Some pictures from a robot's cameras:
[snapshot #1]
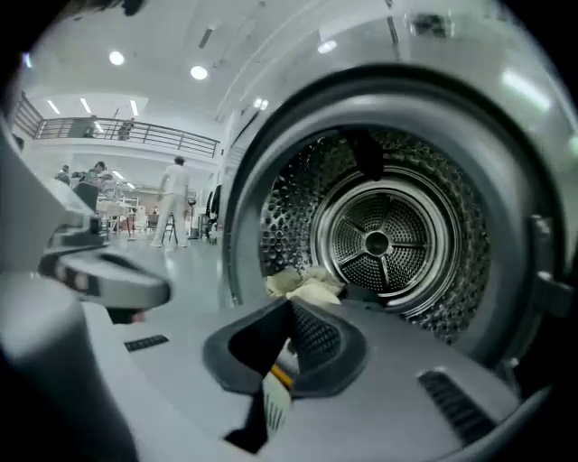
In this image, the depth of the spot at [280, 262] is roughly 50.5 centimetres.
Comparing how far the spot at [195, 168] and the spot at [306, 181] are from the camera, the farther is the spot at [195, 168].
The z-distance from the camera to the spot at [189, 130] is 355.7 centimetres.
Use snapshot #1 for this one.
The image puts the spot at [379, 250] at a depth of 47.0 centimetres.
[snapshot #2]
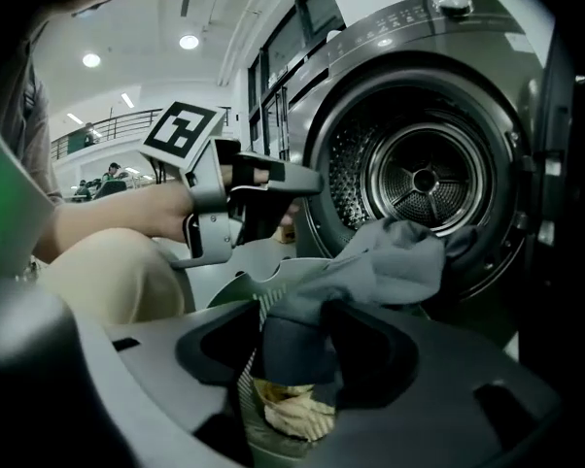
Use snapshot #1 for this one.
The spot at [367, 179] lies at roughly 48.9 centimetres from the camera.
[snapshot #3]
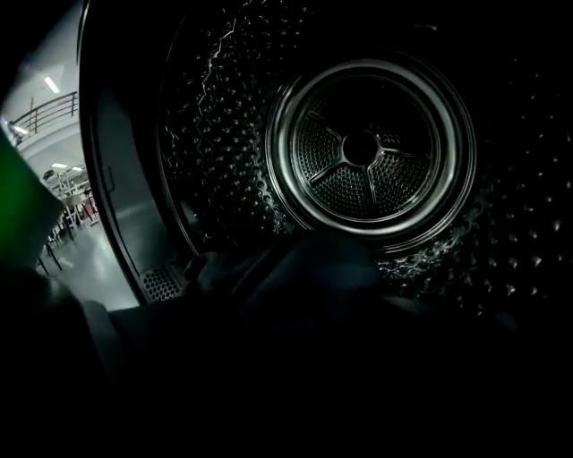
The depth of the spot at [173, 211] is 18.3 centimetres.
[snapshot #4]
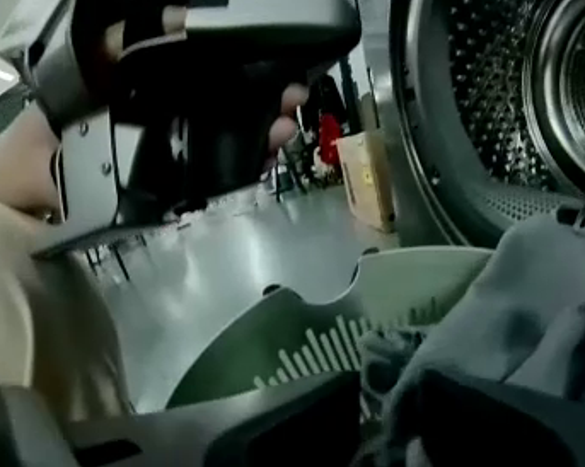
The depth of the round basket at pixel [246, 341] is 25.8 centimetres.
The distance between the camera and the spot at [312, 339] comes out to 30.4 centimetres.
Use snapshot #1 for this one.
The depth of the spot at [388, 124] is 8.6 centimetres.
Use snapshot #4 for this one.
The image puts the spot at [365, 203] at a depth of 134.5 centimetres.
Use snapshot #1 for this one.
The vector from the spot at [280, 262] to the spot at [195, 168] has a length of 516.3 centimetres.
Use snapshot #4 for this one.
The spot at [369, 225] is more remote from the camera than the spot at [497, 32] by 106.7 centimetres.
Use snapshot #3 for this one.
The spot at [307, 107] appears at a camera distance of 32.6 centimetres.
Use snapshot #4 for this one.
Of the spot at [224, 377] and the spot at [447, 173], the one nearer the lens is the spot at [224, 377].
